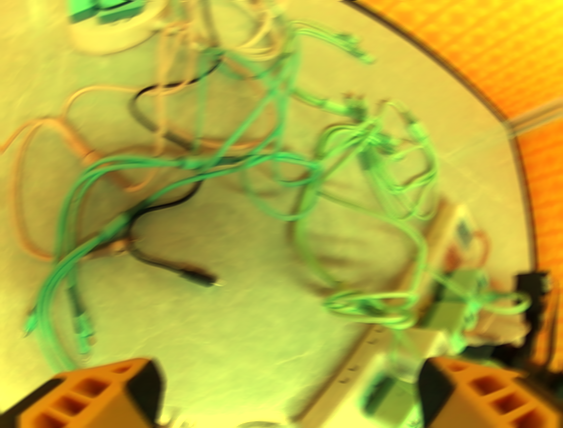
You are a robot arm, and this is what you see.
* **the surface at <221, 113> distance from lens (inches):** 9.1
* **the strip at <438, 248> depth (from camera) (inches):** 10.7
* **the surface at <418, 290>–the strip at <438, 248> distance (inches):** 2.1
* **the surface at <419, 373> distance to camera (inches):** 3.4
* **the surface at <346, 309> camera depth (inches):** 8.6
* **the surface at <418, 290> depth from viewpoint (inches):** 9.8
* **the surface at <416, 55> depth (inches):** 16.4
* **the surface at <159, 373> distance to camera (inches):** 3.5
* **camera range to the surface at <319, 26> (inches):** 12.5
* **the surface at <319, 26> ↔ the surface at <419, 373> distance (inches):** 14.7
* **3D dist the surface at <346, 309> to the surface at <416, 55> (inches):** 17.3
